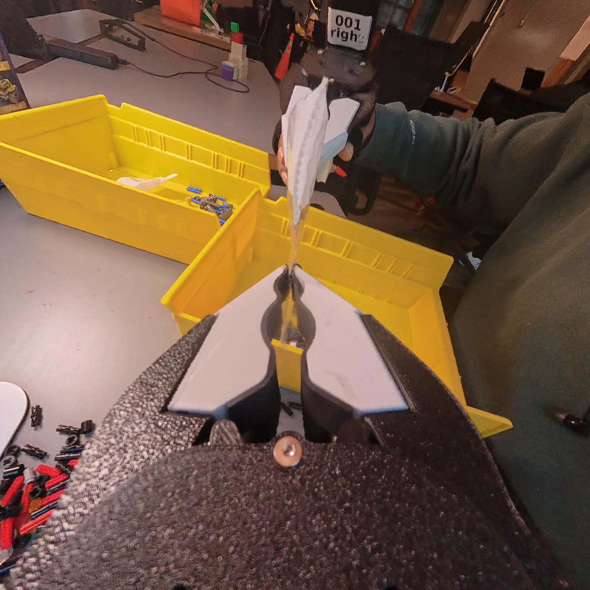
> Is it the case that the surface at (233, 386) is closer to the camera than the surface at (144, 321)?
Yes
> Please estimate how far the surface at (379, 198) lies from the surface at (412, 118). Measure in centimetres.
Around 229.4 cm
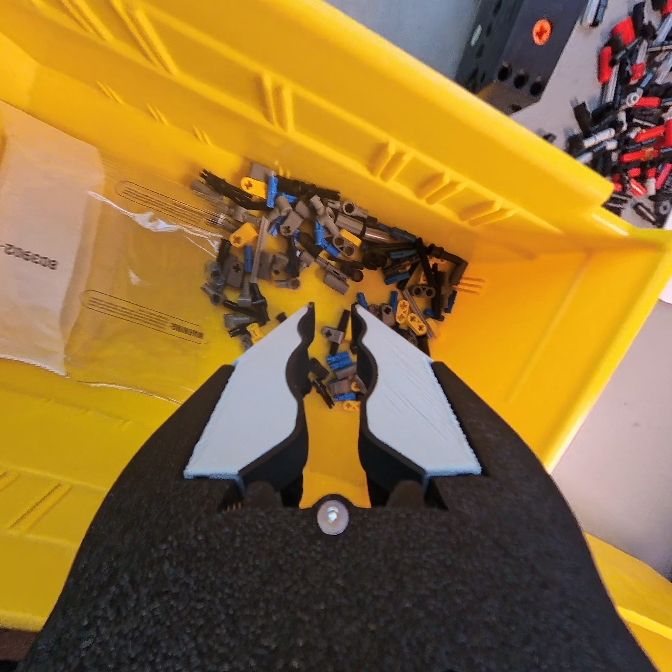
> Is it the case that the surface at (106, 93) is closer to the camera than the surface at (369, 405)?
No
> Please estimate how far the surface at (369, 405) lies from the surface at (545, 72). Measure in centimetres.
Around 15.7 cm
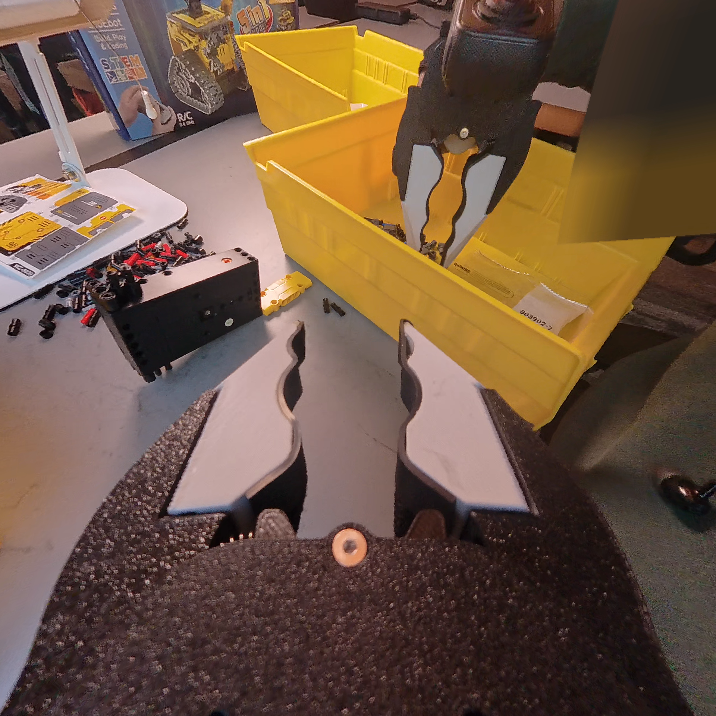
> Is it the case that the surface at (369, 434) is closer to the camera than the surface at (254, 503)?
No
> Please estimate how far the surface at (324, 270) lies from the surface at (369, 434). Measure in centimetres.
Around 15.1 cm
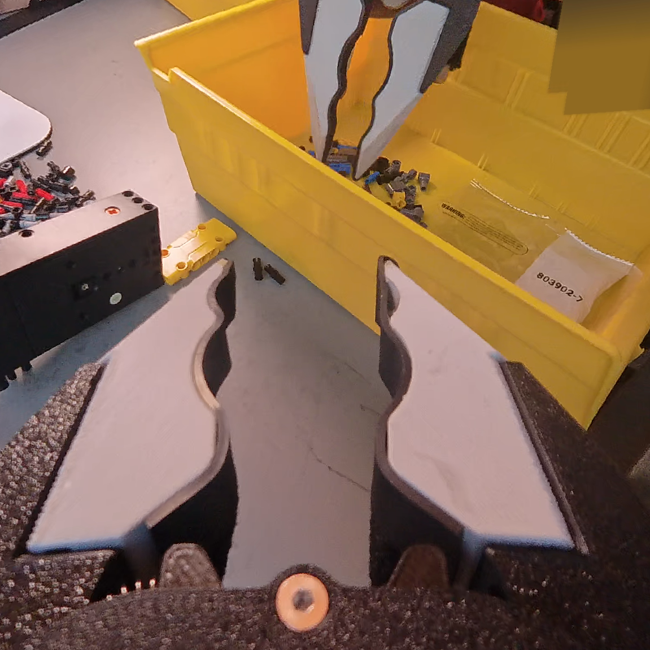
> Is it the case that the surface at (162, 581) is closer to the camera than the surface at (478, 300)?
Yes
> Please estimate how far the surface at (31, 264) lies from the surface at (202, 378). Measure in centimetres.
Around 15.6 cm
